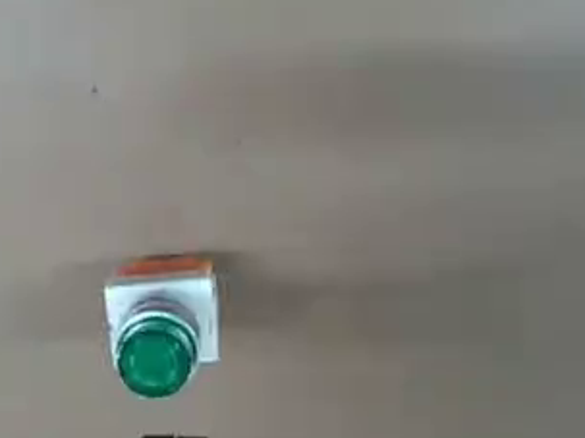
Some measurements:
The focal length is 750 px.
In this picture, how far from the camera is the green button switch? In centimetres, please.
21.6cm
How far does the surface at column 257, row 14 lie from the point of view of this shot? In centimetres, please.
27.2cm
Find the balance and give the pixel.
Balance not visible
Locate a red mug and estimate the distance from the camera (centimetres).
Not in the image
